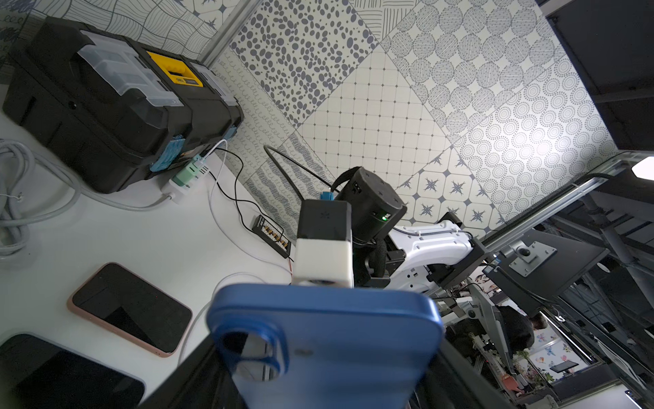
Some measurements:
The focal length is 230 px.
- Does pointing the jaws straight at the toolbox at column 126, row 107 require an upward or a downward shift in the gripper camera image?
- Up.
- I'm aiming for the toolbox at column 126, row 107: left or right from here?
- Left.
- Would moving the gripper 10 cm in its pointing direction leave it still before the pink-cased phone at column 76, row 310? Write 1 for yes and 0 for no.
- 1
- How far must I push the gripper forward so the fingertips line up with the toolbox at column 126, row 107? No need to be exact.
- Approx. 30 cm.
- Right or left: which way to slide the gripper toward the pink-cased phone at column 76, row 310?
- Left.
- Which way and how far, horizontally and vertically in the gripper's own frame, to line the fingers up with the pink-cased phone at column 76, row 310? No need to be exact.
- 31 cm left / 16 cm down.
